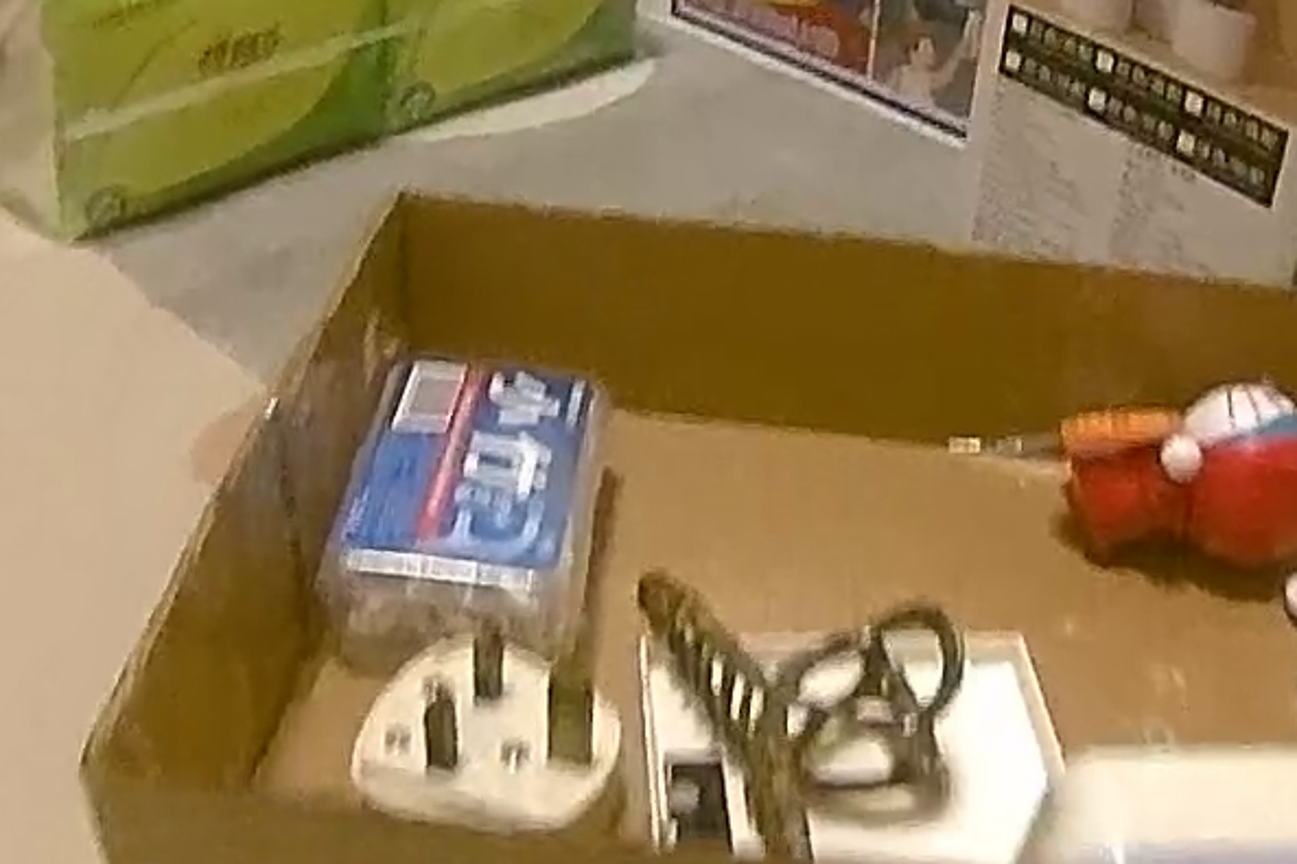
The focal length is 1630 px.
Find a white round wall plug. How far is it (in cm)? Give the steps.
Position in the image: (491, 740)
Opposite edges: (363, 719), (619, 749)
Span in pixels = √((619 - 363)² + (749 - 719)²) = 258 px
True span ≈ 5.2 cm
Depth = focal length · true span / span in pixels = 1630 · 5.2 / 258 = 32.9 cm
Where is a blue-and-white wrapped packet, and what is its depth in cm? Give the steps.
Position in the image: (475, 506)
Opposite edges: (337, 503), (591, 527)
Span in pixels = √((591 - 337)² + (527 - 503)²) = 255 px
True span ≈ 5.7 cm
Depth = focal length · true span / span in pixels = 1630 · 5.7 / 255 = 36.4 cm
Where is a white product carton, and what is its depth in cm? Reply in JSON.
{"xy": [1274, 3], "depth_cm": 42.2}
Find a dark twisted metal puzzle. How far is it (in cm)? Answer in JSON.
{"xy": [814, 703], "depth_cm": 34.5}
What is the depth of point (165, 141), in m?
0.495
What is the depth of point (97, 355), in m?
0.445
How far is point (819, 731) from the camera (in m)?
0.341
